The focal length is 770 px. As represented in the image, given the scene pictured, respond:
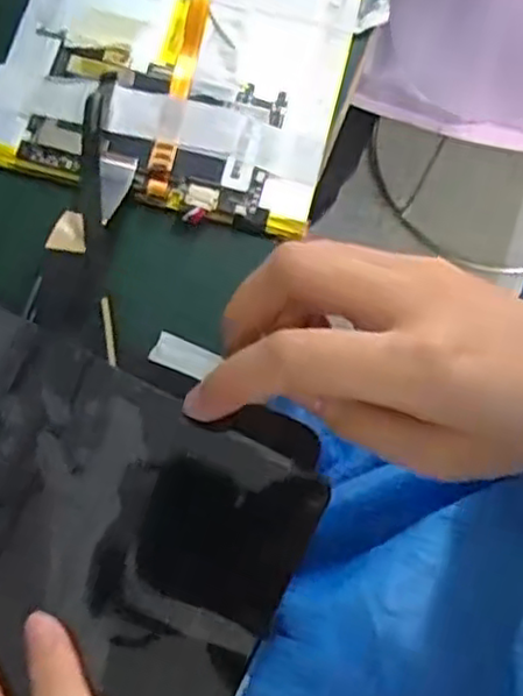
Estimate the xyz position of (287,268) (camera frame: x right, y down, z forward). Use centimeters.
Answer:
(0.7, -2.3, 22.2)

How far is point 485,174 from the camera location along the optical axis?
118.2 cm

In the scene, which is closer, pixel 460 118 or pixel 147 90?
pixel 147 90

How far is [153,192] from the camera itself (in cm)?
28.5

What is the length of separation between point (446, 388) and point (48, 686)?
0.444 ft

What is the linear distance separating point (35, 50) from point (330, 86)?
0.117 meters

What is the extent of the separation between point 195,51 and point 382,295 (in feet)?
0.482

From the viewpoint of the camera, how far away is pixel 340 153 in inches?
44.30

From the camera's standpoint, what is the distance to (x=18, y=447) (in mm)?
228

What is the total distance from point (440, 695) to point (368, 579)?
7.2cm

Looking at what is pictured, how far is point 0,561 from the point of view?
0.711 feet

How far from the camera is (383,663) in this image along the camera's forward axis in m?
0.317

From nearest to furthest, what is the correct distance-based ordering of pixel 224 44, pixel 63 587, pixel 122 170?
pixel 63 587 < pixel 122 170 < pixel 224 44

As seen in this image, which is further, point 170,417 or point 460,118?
point 460,118

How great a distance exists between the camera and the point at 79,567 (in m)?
0.222

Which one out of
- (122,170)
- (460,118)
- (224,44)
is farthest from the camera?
(460,118)

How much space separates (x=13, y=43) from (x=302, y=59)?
11.5cm

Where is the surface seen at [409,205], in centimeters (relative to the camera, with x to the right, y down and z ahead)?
(22.1, -21.3, 119.0)

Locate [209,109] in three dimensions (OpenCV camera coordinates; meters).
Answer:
(-0.020, -0.091, 0.298)

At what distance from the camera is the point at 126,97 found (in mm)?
296

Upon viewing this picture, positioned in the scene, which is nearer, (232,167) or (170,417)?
(170,417)

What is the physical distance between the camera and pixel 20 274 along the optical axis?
0.936 ft

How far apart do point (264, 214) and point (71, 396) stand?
0.342 feet
